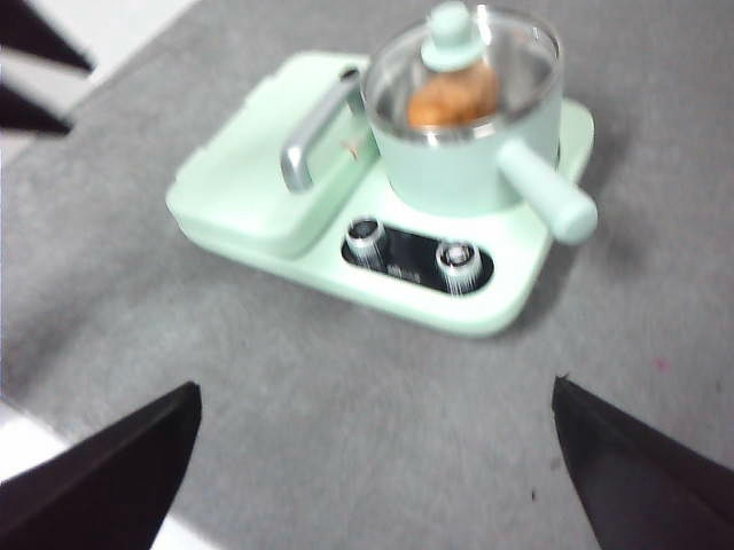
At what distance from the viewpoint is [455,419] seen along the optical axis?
390 millimetres

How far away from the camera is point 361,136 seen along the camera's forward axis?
1.601 ft

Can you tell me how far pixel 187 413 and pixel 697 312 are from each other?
398 millimetres

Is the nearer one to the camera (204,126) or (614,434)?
(614,434)

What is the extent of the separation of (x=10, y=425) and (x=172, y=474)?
0.500 metres

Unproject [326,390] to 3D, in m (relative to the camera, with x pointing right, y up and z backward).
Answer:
(-0.042, -0.098, -0.432)

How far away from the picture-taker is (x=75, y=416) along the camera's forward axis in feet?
1.572

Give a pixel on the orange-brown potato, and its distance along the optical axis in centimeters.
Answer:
(450, 102), 40.1 centimeters

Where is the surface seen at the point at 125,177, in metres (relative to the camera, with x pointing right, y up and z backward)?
(-0.339, 0.131, -0.703)

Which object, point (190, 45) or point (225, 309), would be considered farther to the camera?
point (190, 45)

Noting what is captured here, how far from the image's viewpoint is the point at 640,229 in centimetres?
45.1

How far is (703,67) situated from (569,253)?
0.961 ft

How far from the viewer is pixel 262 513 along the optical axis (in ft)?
1.253

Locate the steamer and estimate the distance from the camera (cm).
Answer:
(465, 160), 38.3 cm

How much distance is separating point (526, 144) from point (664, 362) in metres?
0.187

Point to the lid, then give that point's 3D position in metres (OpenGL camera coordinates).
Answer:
(505, 59), at (0.105, 0.175, -0.423)

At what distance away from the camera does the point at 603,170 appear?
1.647ft

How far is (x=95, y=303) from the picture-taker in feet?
1.854

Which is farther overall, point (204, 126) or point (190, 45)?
point (190, 45)

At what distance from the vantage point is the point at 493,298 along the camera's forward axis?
0.382 metres
